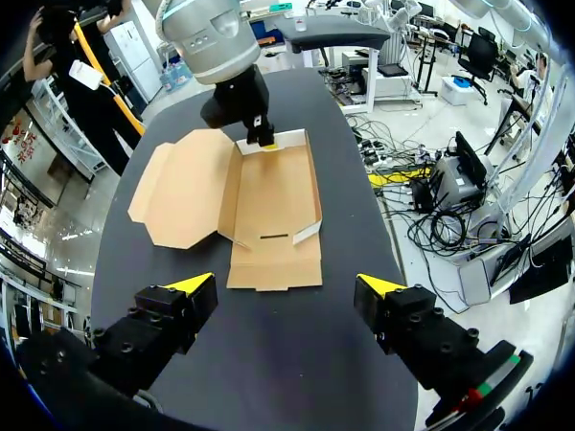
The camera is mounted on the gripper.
**Question:** Say which is nearer to the lens: the point at [148, 88] or the point at [225, 286].
**Answer:** The point at [225, 286]

**Question:** What depth does the camera see the point at [330, 139] at?
**Answer:** 38.5 cm

**Question:** As seen in the photo, which lies farther from the camera: the point at [250, 63] or the point at [402, 142]?
**Answer:** The point at [402, 142]

**Question:** Find out if the point at [159, 157] is farther than 80 cm from the camera
(yes/no)
**Answer:** No

**Question:** Estimate the camera's range to the point at [327, 223].
**Answer:** 30.5 cm

